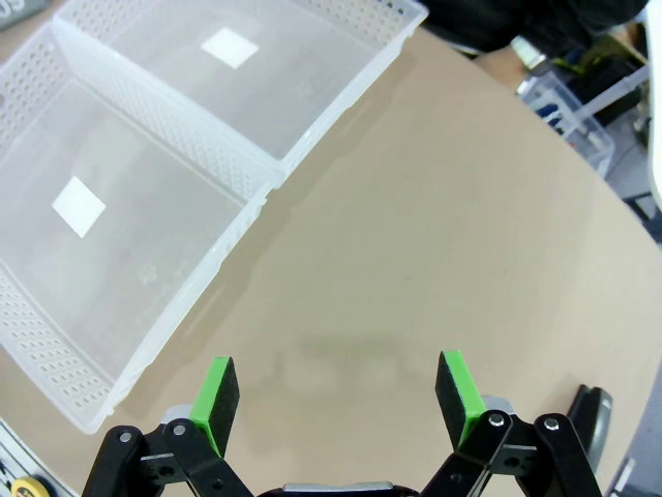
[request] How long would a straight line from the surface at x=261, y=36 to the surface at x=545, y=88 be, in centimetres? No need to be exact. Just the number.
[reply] 162
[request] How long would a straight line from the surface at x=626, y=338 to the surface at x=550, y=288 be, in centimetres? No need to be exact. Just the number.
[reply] 15
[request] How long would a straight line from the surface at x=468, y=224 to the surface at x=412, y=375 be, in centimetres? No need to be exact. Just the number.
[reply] 15
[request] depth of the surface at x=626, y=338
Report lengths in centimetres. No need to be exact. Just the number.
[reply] 34
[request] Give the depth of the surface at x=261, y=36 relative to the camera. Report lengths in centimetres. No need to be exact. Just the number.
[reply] 33
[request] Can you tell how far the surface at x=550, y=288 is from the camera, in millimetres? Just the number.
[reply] 334
